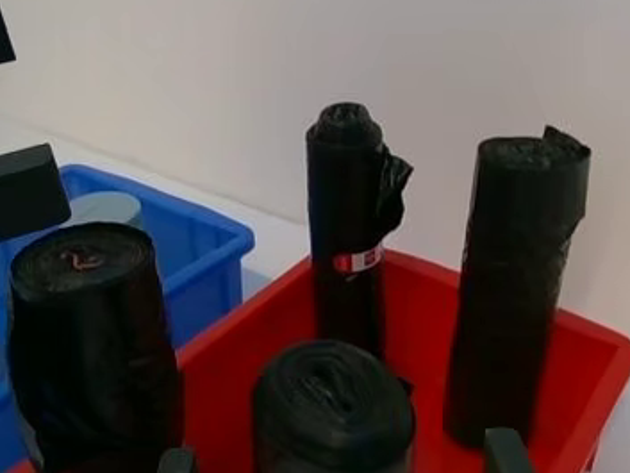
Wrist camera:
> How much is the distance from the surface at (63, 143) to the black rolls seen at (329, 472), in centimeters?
63.4
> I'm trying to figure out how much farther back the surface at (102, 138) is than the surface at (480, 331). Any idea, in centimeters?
35.3
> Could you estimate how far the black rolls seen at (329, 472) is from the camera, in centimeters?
16.0
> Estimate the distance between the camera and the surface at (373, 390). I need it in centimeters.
17.0
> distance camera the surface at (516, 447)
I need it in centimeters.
15.4
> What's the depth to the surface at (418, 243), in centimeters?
51.8
